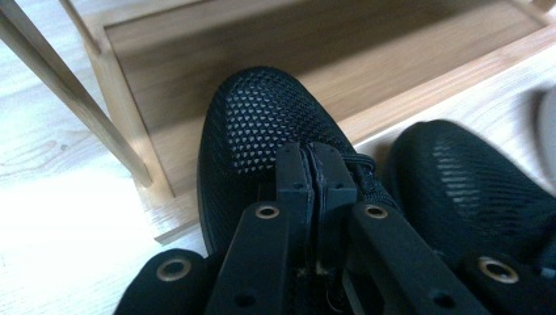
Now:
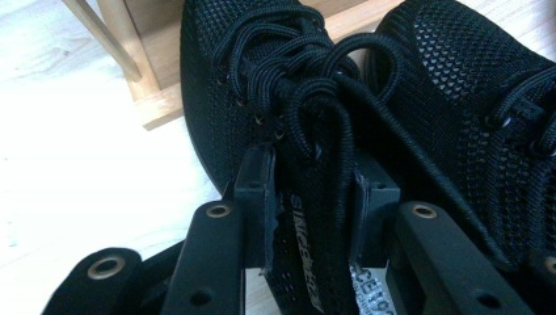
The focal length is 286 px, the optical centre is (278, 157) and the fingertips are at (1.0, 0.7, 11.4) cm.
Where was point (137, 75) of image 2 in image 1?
[147, 179]
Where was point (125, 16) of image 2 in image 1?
[133, 111]
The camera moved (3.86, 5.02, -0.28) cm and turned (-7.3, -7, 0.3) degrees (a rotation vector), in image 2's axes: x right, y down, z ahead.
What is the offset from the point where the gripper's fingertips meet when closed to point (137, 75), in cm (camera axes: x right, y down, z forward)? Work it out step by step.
Match in image 1: (147, 179)
Lens distortion: small
With the camera's turn undone = (147, 179) rotated by (7.3, 7, -0.3) degrees = (187, 143)
Parallax in y = 143 - 75 = 68 px
Pixels from centre = 143 - 157 = -14 px
Depth = (focal length * move down - pixels from centre * move ahead) / parallax = (286 * 5.02 - (-14) * (-0.28)) / 68 = (1435.72 - 3.92) / 68 = 1431.8 / 68 = 21.1 cm
Right of the camera ≈ -10.6 cm
Down from the camera ≈ -6.2 cm
From the fingertips = (right, down, depth) - fingertips = (-10.6, -6.2, 21.1) - (1.0, 0.7, 11.4) = (-11.6, -6.9, 9.7) cm
Between the fingers? no
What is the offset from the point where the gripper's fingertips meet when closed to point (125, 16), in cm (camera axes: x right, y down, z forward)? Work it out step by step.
Match in image 1: (133, 111)
Lens distortion: small
With the camera's turn undone = (133, 111) rotated by (7.3, 7, -0.3) degrees = (171, 77)
Parallax in y = 77 - 16 = 61 px
Pixels from centre = 77 - 157 = -80 px
Depth = (focal length * move down - pixels from centre * move ahead) / parallax = (286 * 5.02 - (-80) * (-0.28)) / 61 = (1435.72 - 22.4) / 61 = 1413.32 / 61 = 23.2 cm
Right of the camera ≈ -12.5 cm
Down from the camera ≈ -11.6 cm
From the fingertips = (right, down, depth) - fingertips = (-12.5, -11.6, 23.2) - (1.0, 0.7, 11.4) = (-13.5, -12.3, 11.8) cm
Between the fingers? no
